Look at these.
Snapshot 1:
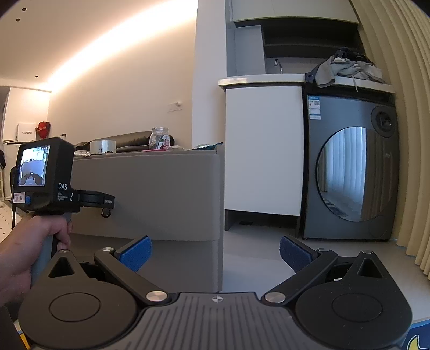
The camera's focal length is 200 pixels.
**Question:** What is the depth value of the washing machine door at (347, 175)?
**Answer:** Approx. 34.5 in.

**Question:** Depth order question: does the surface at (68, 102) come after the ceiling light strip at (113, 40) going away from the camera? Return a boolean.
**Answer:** True

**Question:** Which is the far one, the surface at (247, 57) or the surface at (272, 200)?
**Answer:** The surface at (247, 57).

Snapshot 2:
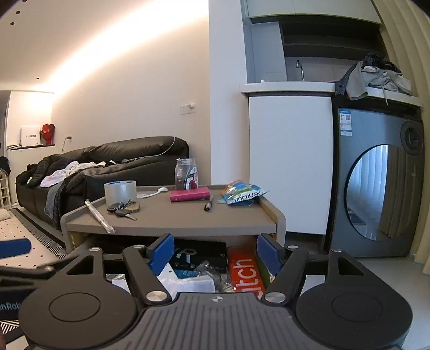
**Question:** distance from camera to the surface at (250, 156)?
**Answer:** Approx. 41.7 in.

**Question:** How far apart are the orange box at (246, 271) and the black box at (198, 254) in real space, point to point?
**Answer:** Approx. 3.6 in.

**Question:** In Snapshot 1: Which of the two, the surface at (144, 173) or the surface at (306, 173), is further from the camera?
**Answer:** The surface at (306, 173).

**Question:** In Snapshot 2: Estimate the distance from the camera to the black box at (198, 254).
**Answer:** Approx. 13.8 in.

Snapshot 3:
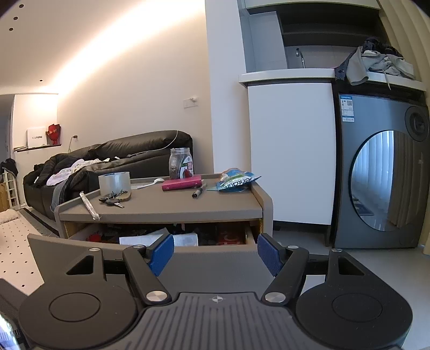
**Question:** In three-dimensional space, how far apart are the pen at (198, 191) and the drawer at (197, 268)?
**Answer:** Approx. 9.0 in.

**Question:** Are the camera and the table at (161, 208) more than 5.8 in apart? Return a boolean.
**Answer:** True

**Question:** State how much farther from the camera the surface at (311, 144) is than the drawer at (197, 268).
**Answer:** Approx. 27.0 in.

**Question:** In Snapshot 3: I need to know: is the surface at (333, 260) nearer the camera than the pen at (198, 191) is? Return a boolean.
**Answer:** True

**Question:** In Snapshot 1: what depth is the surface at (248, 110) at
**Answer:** Approx. 42.1 in.

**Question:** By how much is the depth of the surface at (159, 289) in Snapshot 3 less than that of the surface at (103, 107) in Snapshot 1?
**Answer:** 85.3 in.

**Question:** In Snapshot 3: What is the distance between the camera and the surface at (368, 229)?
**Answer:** Approx. 31.1 in.

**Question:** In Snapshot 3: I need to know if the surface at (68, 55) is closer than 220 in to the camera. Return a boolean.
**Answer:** True

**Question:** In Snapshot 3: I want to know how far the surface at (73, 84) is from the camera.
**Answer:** Approx. 101.6 in.

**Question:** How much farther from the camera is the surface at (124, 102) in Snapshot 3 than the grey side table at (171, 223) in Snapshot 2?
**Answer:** 69.2 in.

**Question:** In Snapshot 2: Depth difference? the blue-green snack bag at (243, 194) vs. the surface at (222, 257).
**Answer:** Approx. 4.7 in.

